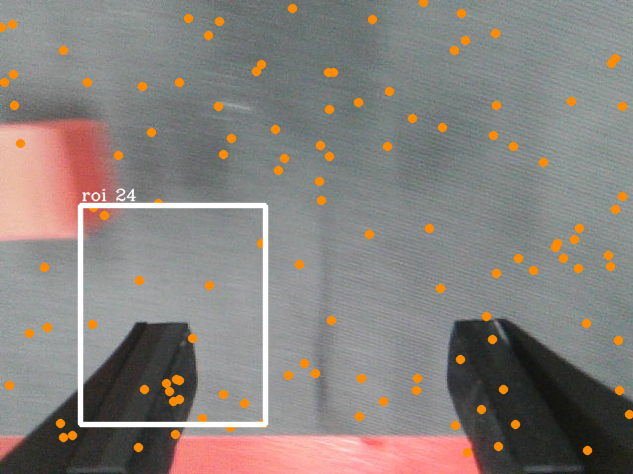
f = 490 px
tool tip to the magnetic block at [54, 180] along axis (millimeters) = 41
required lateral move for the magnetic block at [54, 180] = left
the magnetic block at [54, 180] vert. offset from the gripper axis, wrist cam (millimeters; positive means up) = 30
